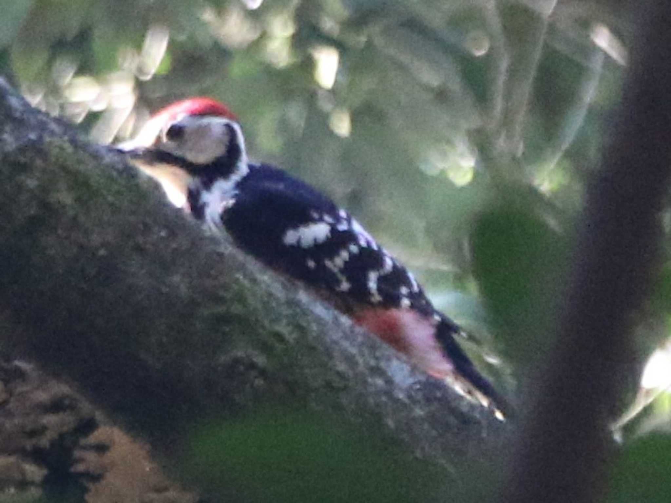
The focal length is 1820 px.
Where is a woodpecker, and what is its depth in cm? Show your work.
Position in the image: (302, 237)
Edges: (152, 119), (509, 409)
Apparent size = √((509 - 152)² + (409 - 119)²) = 460 px
Physical size ≈ 20.0 cm
Depth = focal length × physical size / apparent size = 1820 × 20.0 / 460 = 79.1 cm
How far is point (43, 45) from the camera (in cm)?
85.1
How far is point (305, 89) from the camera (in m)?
0.86
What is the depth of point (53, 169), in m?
0.50
